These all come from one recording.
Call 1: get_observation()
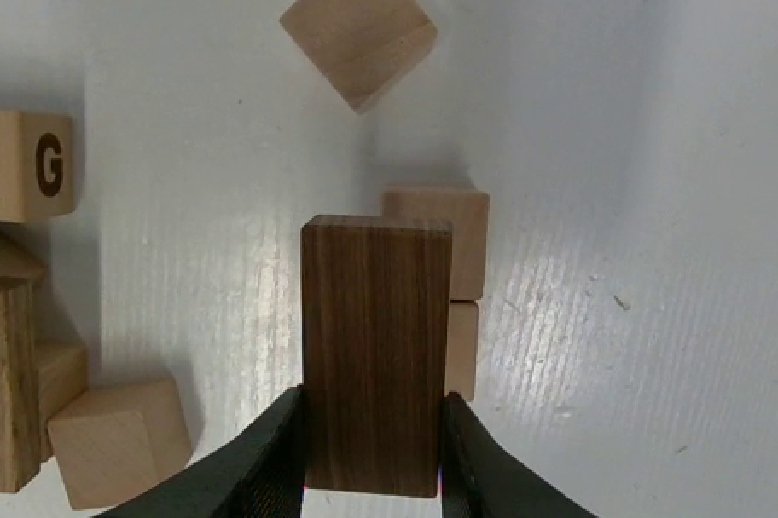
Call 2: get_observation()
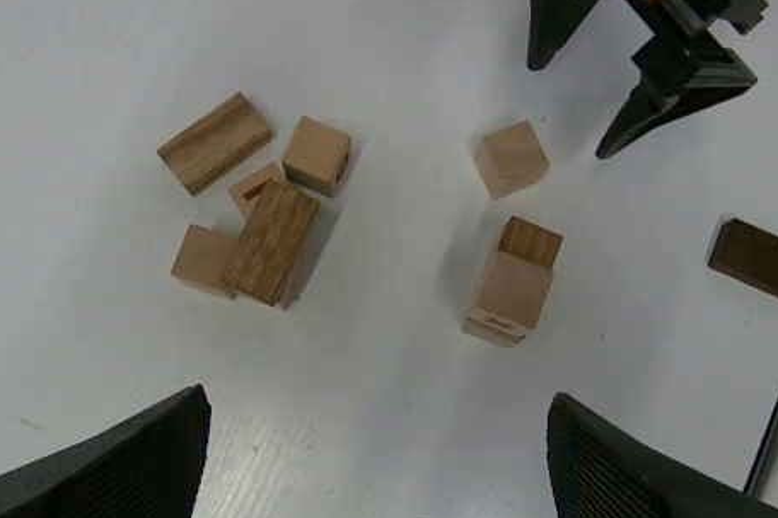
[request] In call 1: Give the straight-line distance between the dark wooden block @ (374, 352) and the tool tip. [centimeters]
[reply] 1.8 centimetres
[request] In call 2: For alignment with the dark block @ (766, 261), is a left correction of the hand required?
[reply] No
